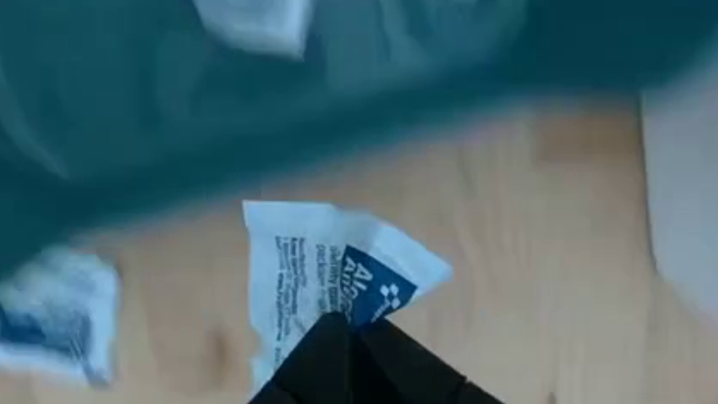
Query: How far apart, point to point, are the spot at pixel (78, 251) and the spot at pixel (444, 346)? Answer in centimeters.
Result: 13.4 cm.
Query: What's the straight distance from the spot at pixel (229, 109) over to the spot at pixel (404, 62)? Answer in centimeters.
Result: 5.8 cm.
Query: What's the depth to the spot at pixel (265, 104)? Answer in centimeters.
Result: 17.9 cm.
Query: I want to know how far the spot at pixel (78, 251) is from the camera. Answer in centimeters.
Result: 18.0 cm.
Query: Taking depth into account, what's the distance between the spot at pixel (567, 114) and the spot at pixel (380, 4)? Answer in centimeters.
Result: 7.2 cm.
